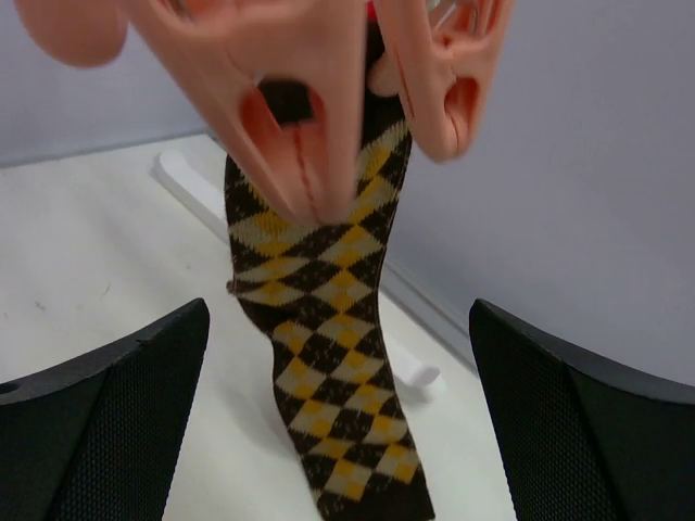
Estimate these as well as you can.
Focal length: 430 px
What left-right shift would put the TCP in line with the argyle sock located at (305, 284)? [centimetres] 1.5 cm to the left.
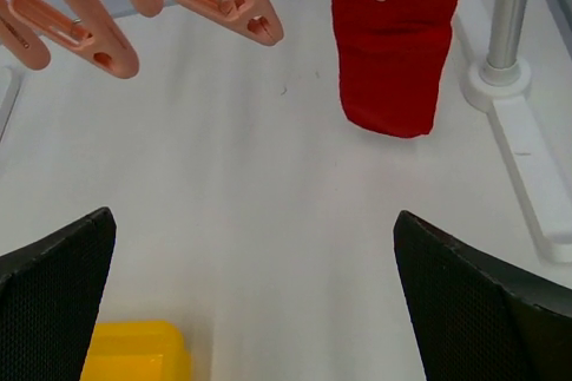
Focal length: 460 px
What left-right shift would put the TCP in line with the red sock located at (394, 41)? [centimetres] 9.7 cm to the right.
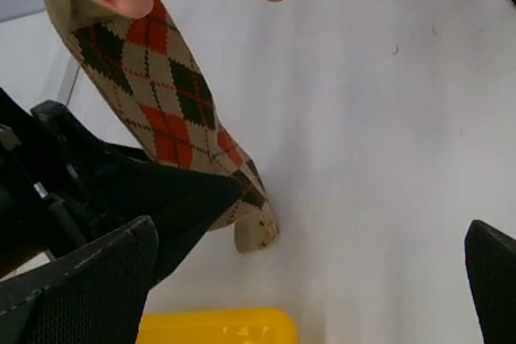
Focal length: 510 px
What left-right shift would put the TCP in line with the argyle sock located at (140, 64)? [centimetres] 9.4 cm to the left.
